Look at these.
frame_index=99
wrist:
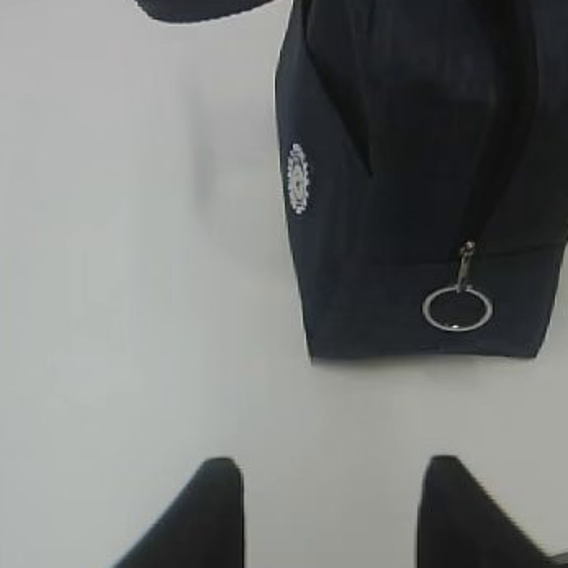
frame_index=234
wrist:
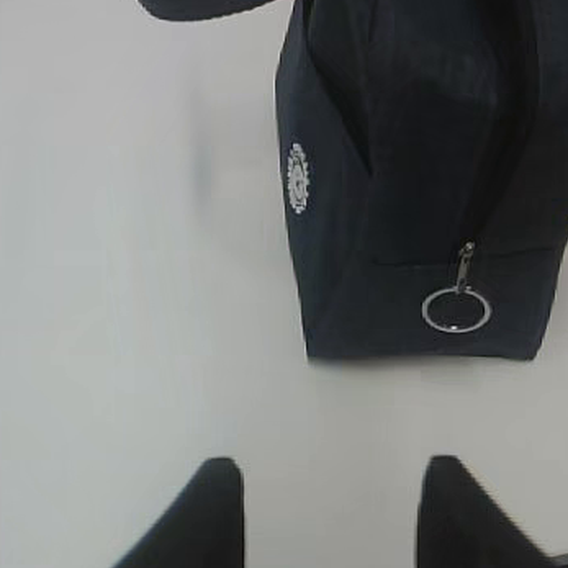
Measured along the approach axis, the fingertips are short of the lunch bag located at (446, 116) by two hundred three millimetres.
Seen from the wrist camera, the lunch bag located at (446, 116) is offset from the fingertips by forty-four millimetres to the right.
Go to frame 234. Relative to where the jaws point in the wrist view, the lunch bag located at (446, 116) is twenty-nine millimetres up.
